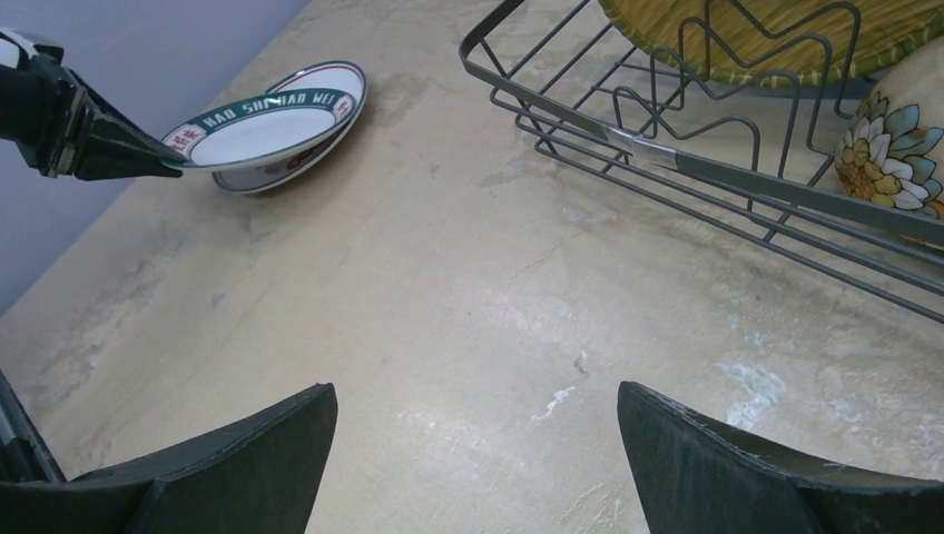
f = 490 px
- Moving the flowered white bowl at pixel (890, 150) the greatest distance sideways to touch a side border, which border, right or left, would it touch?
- Left
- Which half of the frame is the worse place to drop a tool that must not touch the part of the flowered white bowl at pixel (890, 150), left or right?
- Right
